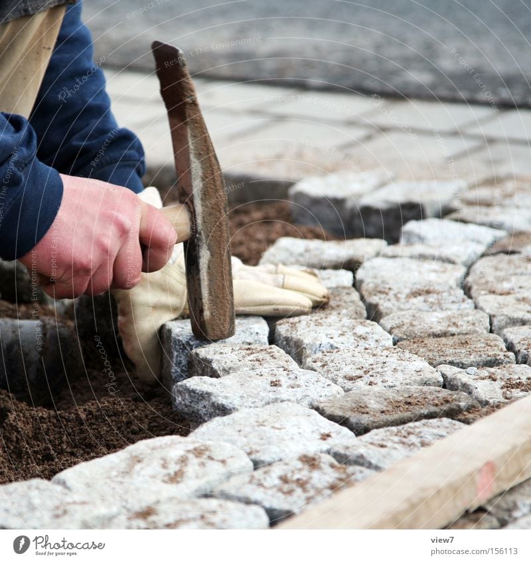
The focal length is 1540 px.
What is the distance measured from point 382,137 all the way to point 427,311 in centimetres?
428

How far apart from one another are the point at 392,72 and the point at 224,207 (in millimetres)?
9227

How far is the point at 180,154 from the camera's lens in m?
4.02

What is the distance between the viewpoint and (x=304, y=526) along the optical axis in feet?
8.37

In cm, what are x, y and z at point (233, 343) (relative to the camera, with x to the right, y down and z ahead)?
(-9, 18, 435)

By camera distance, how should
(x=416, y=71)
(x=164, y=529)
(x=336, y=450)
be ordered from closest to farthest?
(x=164, y=529) < (x=336, y=450) < (x=416, y=71)

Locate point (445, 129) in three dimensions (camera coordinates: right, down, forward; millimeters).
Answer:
(1091, -921, 9328)

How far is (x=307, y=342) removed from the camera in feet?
14.1

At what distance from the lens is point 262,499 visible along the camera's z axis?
2.79 metres

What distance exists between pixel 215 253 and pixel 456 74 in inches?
359

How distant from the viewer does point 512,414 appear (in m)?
3.26

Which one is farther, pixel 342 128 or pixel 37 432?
pixel 342 128

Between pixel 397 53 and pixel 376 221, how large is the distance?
8.26 m

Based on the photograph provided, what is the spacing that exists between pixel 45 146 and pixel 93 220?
1.35 meters

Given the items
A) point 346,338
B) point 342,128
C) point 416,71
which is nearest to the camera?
point 346,338

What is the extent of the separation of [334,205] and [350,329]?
2.44 m

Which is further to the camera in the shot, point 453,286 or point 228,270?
point 453,286

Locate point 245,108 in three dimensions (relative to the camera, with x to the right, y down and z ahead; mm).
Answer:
(-132, -1167, 10414)

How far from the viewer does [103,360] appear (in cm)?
484

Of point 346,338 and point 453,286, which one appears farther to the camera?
point 453,286

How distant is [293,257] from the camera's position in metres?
5.81

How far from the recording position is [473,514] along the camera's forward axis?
9.64 ft

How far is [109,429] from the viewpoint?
390 centimetres
